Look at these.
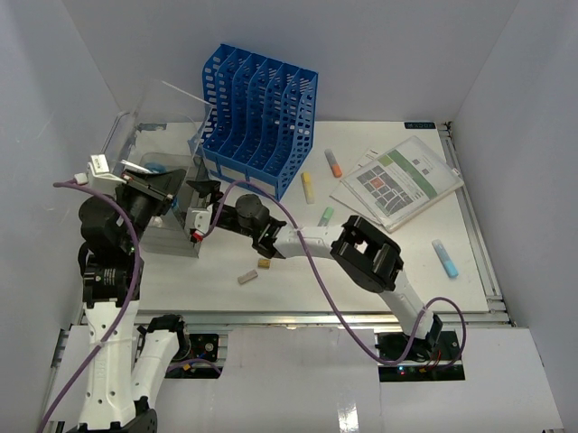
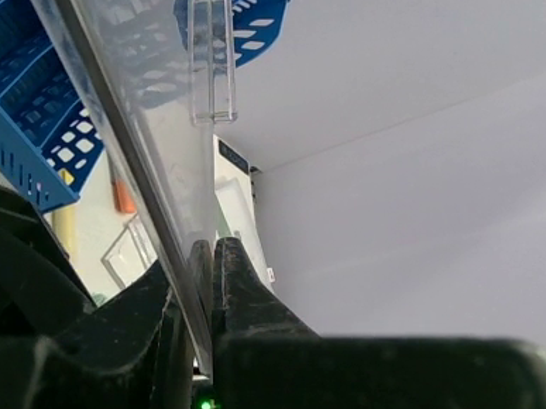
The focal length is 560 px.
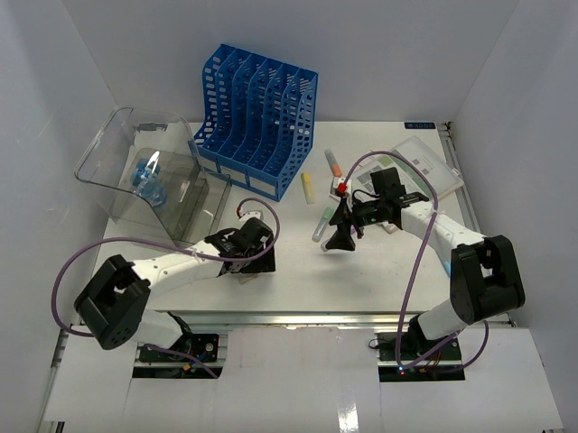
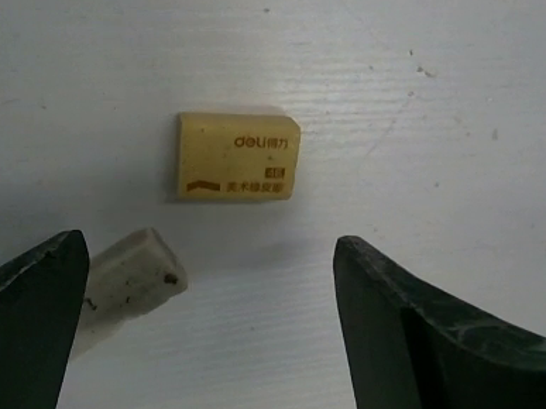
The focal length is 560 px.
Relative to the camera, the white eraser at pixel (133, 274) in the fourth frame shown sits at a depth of 156 mm.
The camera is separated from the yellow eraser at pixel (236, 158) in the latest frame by 148 mm.
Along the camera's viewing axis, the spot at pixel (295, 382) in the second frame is 33 mm out.
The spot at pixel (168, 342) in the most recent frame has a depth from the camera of 182 mm.
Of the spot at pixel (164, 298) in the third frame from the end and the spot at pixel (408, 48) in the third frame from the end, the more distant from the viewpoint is the spot at pixel (408, 48) in the third frame from the end.
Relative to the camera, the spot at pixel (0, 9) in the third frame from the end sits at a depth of 588 mm.
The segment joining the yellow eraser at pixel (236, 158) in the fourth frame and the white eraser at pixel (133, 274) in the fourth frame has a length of 44 mm.
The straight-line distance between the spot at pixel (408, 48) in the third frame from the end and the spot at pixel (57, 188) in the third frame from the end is 626 mm.
